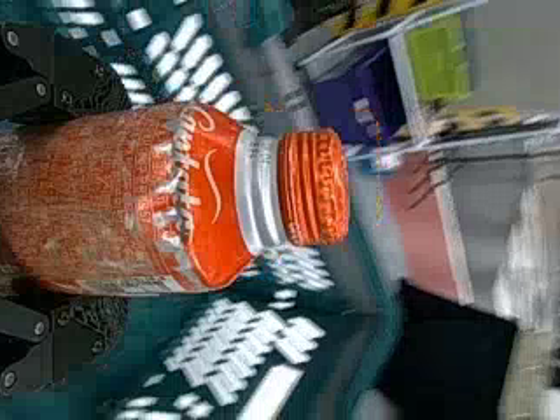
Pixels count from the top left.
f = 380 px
Check whether the distance from the camera to the surface at (x=359, y=105) is below 270 cm. Yes.
What's the depth to the surface at (x=135, y=140)? Reply in plain English. I'd estimate 12 cm.
Next, the distance between the surface at (x=359, y=105) and the surface at (x=98, y=135). Reply in plain English. roughly 161 cm
What depth would a depth sensor at the camera report for the surface at (x=499, y=291)? Reply in plain English. 463 cm, roughly.
Pick the farther one: the surface at (x=98, y=135) or the surface at (x=525, y=91). Reply in plain English. The surface at (x=525, y=91), it's more distant.
